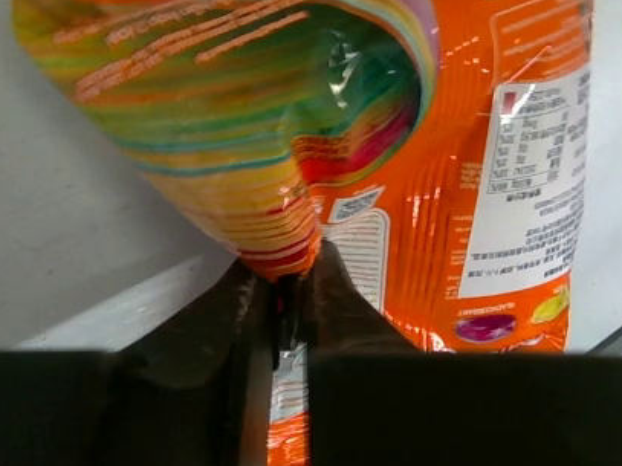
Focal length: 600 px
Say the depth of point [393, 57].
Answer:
Approximately 10.6 cm.
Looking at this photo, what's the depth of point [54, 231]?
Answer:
It's 12.7 cm away.
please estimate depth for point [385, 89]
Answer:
10.9 cm or so.
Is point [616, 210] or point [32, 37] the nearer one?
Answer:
Looks like point [32, 37].
